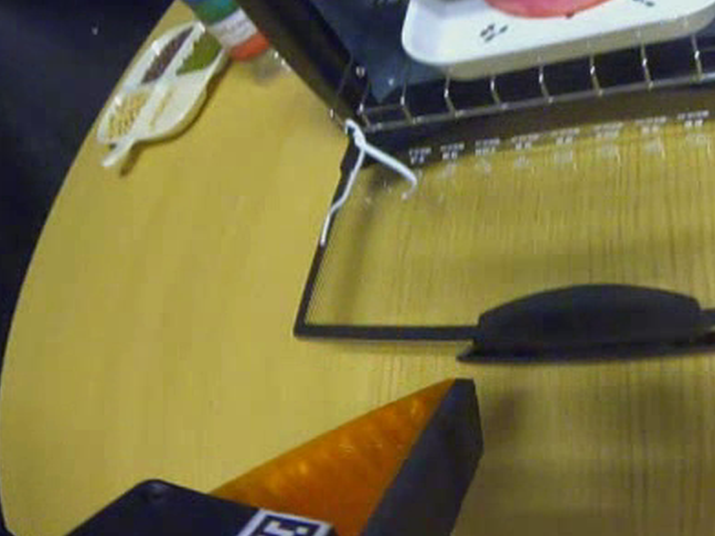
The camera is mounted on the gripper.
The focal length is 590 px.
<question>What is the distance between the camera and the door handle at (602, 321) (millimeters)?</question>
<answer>213 mm</answer>
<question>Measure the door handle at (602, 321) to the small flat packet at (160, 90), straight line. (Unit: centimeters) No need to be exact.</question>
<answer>49 cm</answer>
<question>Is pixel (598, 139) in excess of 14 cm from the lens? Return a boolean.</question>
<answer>true</answer>
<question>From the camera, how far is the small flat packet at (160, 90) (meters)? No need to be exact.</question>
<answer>0.54 m</answer>
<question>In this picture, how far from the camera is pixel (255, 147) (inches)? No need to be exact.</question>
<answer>16 in</answer>
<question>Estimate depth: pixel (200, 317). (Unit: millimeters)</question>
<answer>364 mm</answer>
